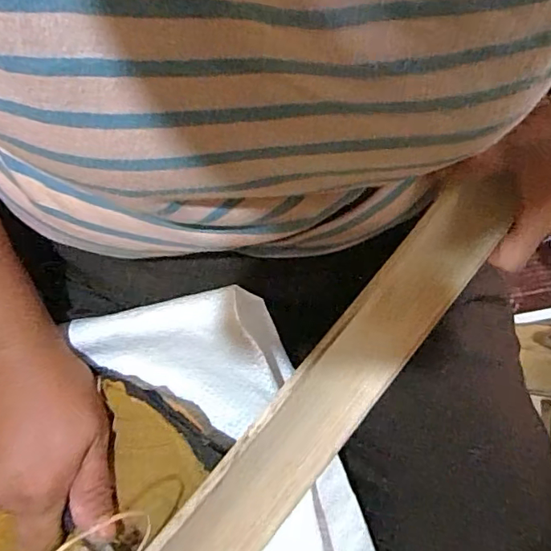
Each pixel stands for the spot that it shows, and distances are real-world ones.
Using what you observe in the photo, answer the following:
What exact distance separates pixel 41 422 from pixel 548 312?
1.624ft

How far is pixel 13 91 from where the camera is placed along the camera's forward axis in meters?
0.17

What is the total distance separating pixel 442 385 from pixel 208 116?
290 millimetres

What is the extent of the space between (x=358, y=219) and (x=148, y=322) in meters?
0.14

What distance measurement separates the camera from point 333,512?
1.255 feet

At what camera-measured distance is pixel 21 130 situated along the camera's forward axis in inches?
7.35

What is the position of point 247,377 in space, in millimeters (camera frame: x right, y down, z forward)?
(-16, 60, 327)

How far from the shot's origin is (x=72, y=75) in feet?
0.54

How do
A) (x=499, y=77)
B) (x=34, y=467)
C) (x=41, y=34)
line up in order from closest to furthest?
(x=41, y=34), (x=499, y=77), (x=34, y=467)

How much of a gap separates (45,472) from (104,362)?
72mm

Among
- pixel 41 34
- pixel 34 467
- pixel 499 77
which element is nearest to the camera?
pixel 41 34

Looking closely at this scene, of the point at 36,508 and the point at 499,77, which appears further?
the point at 36,508

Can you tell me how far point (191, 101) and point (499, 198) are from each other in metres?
0.23

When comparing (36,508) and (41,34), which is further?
(36,508)

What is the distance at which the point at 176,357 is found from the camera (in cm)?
33.3

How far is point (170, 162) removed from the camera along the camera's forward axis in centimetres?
19.5

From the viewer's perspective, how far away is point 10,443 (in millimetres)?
300

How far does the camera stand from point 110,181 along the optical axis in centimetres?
20.4

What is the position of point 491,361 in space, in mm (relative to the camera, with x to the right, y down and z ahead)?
(173, 65, 404)

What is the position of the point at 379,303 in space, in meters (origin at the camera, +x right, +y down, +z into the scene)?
(0.067, 0.015, 0.322)

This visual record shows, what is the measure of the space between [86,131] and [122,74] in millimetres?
27

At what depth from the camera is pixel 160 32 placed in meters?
0.15
